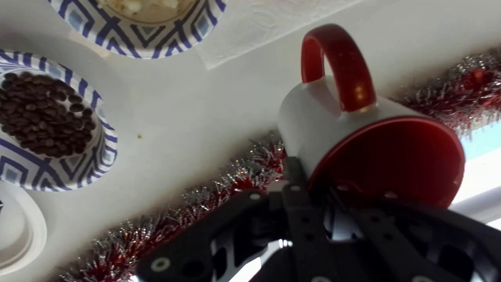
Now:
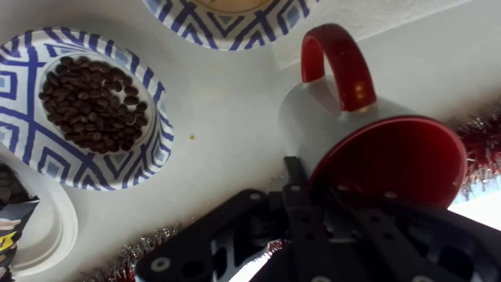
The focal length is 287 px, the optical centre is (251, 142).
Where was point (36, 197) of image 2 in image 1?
[1, 202]
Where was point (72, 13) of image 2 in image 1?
[9, 34]
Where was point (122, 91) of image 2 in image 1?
[66, 100]
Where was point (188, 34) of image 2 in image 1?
[112, 47]
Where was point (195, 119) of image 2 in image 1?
[139, 120]
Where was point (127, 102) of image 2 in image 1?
[73, 110]
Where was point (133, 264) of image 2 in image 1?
[102, 256]
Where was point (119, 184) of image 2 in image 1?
[75, 184]
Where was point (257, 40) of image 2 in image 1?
[175, 48]
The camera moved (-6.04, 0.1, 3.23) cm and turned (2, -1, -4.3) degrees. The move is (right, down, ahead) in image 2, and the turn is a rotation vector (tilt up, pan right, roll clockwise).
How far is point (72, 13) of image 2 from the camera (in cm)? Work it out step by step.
In image 1: (9, 34)
Lens distortion: small
Corrected for the turn = (9, 34) rotated by (-2, 1, 4.3) degrees = (29, 30)
Parallax in x = 29 - 72 = -43 px
Pixels from centre = 29 - 251 = -222 px
Depth = (focal length · move right - pixels from centre · move ahead) / parallax = (287 · (-6.04) - (-222) · 3.23) / (-43) = (-1733.48 - (-717.06)) / (-43) = -1016.42 / (-43) = 23.6 cm
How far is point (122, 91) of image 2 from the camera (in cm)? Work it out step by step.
In image 1: (66, 100)
Lens distortion: small
Corrected for the turn = (66, 100) rotated by (-2, 1, 4.3) degrees = (77, 97)
Parallax in x = 77 - 122 = -45 px
Pixels from centre = 77 - 251 = -174 px
Depth = (focal length · move right - pixels from centre · move ahead) / parallax = (287 · (-6.04) - (-174) · 3.23) / (-45) = (-1733.48 - (-562.02)) / (-45) = -1171.46 / (-45) = 26.0 cm
